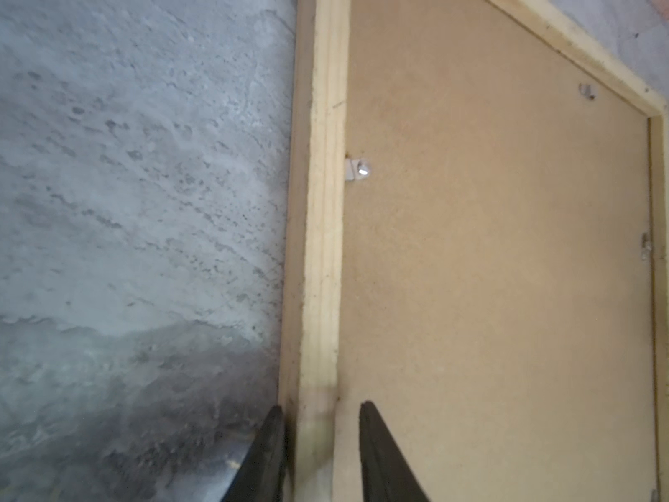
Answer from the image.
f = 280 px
### Need the camera-distance difference: point column 647, row 201 minus point column 513, row 234. No need to be exact.
91 millimetres

### Nearer to camera: point column 624, row 55, or point column 272, row 268?
point column 272, row 268

### checking depth order, point column 604, row 218 or point column 320, row 103 nearer the camera?
point column 320, row 103

